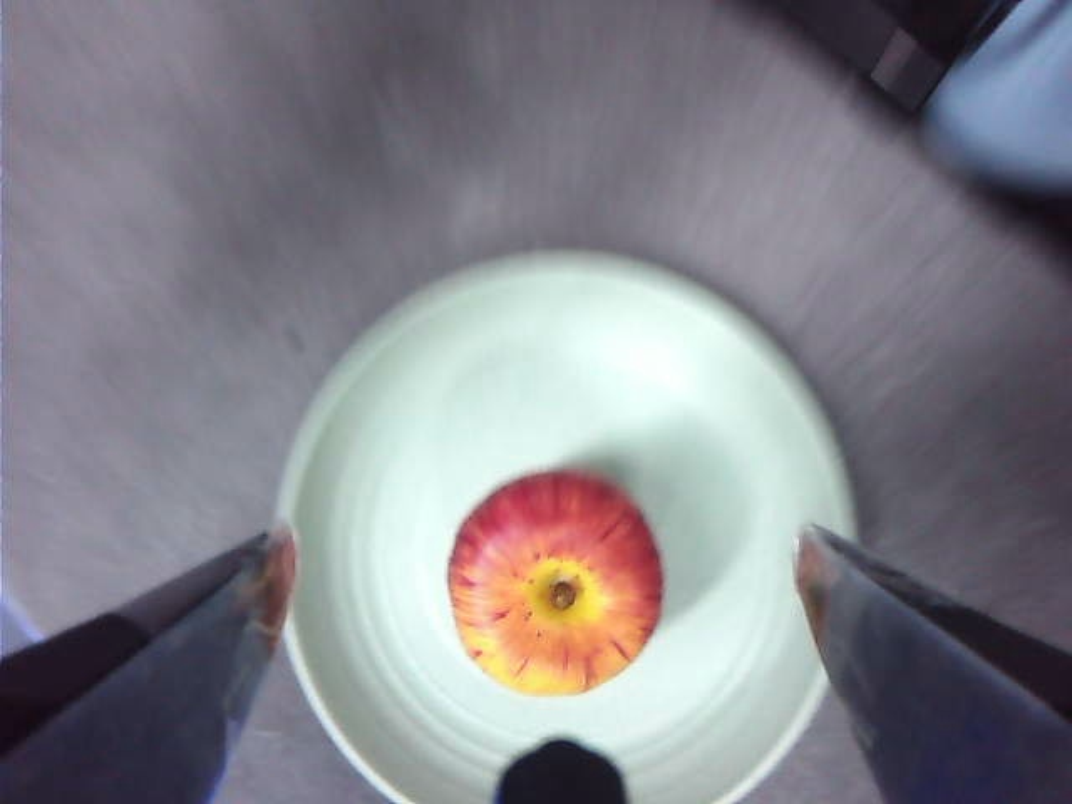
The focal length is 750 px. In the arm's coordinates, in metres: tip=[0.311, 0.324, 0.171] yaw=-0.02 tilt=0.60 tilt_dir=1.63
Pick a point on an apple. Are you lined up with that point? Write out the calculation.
Apple: pixel (556, 582)
Going straight down, the gripper lands at: (561, 555)
Gap right in the picture ≈ -0.002 m
Gap up in the picture ≈ -0.008 m
Picture right, in the arm's axes = (cos(yaw), sin(yaw)) = (cos(-0.02), sin(-0.02)) = (1.000, -0.020)
Picture up, in the arm's axes = (-sin(yaw), cos(yaw)) = (0.020, 1.000)
Move = gap right · picture right + gap up · picture up = -0.002 · (1.000, -0.020) + (-0.008) · (0.020, 1.000) = (-0.002, -0.008) m
New position = tip + move = (0.311, 0.324) + (-0.002, -0.008) = (0.309, 0.316) m
Distance to move = √((-0.002)² + (-0.008)²) = 0.008 m
Lined up (within 0.02 m)? 0.008 < 0.02, so yes
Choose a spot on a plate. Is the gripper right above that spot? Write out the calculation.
Plate: pixel (503, 387)
Going straight down, the gripper lands at: (561, 555)
Gap right in the picture ≈ -0.024 m
Gap up in the picture ≈ 0.063 m
Picture right, in the arm's axes = (cos(yaw), sin(yaw)) = (cos(-0.02), sin(-0.02)) = (1.000, -0.020)
Picture up, in the arm's axes = (-sin(yaw), cos(yaw)) = (0.020, 1.000)
Move = gap right · picture right + gap up · picture up = -0.024 · (1.000, -0.020) + 0.063 · (0.020, 1.000) = (-0.023, 0.063) m
New position = tip + move = (0.311, 0.324) + (-0.023, 0.063) = (0.288, 0.387) m
Distance to move = √((-0.023)² + 0.063²) = 0.067 m
Lined up (within 0.02 m)? 0.067 ≥ 0.02, so no
